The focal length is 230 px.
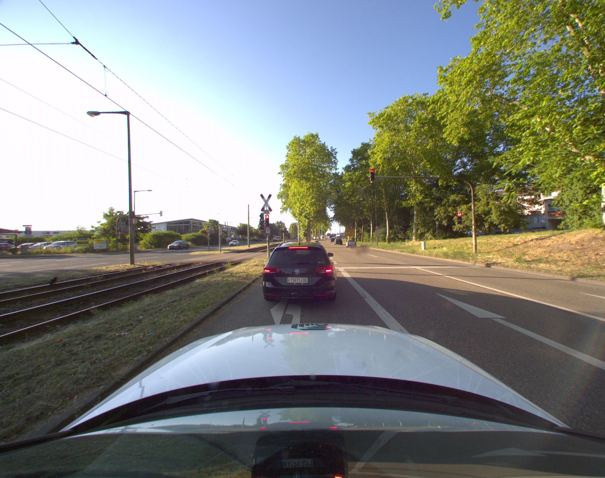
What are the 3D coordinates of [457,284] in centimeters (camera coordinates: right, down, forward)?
(492, 149, 737)

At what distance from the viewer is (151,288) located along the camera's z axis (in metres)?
7.78

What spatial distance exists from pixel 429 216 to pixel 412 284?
98.3 feet

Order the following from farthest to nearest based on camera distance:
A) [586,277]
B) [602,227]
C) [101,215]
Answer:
[101,215] → [602,227] → [586,277]

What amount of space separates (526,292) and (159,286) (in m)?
10.7

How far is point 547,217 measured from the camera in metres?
40.7

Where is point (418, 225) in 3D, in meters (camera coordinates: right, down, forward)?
(18.03, -1.99, 36.55)

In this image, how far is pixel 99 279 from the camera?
33.5 ft

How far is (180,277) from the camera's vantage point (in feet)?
33.0

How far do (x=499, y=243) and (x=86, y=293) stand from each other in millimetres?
22382

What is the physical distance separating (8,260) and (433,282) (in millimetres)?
39743

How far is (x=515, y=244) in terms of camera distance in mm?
14653

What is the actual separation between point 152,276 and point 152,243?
136 feet

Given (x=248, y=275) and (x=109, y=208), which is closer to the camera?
(x=248, y=275)

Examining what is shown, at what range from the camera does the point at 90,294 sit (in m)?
6.56

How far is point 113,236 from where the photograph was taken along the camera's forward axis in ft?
112

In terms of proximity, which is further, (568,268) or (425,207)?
(425,207)

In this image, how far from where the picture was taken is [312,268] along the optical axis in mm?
4824

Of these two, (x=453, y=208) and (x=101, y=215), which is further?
(x=101, y=215)

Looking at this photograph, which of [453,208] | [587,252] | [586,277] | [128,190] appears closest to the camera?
[586,277]

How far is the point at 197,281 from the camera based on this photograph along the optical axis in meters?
7.91

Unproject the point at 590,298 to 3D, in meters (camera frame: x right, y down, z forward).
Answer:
(6.80, 1.45, 5.43)

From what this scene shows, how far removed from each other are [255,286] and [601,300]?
28.9 ft
